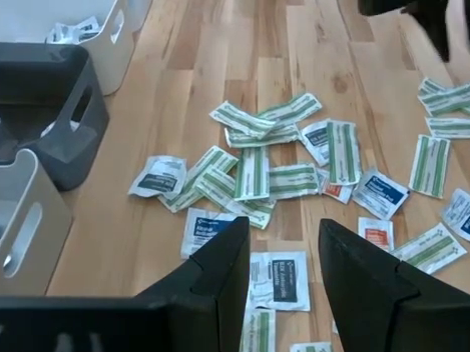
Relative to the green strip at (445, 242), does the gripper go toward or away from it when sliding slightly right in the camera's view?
toward
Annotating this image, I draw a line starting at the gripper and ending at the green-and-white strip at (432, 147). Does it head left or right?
right
